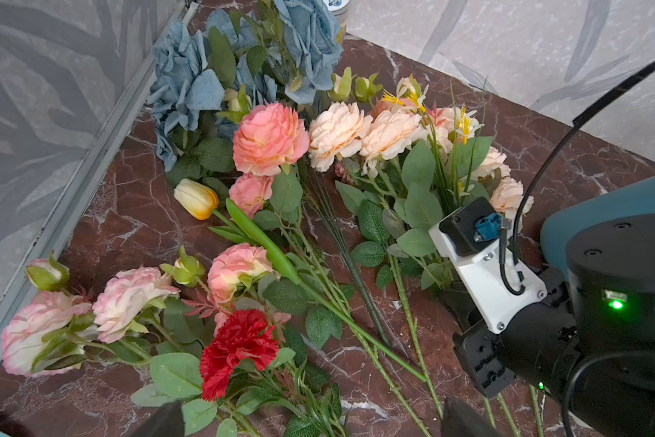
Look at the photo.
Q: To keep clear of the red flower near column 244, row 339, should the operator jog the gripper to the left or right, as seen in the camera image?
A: right
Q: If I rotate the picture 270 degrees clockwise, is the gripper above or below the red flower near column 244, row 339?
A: above
